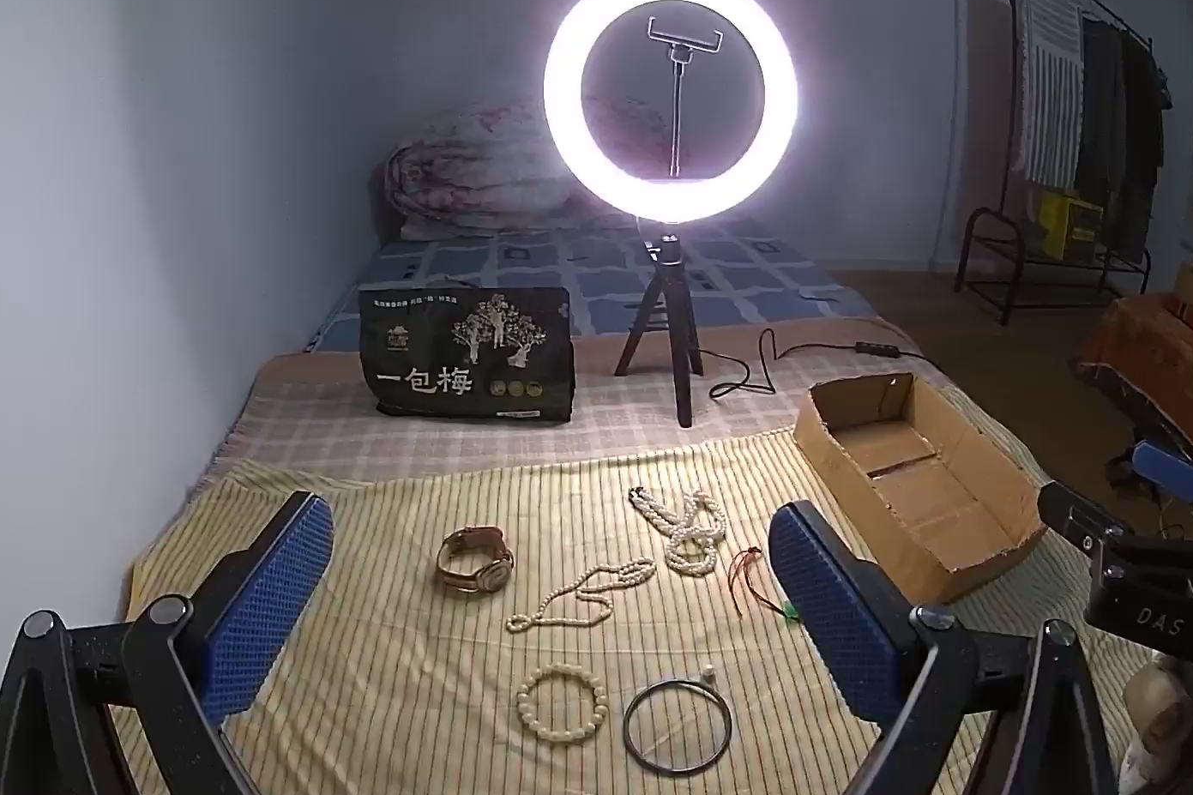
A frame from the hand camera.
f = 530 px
The camera sees the black printed bag located at [446, 348] at a depth of 569 mm.
The distance from the camera to the yellow striped cloth located at [383, 739] is 267 mm.
The real-world width of the black printed bag located at [446, 348] is close to 144 mm.
The distance from the camera to the cardboard box located at [946, 511] is 388 mm.
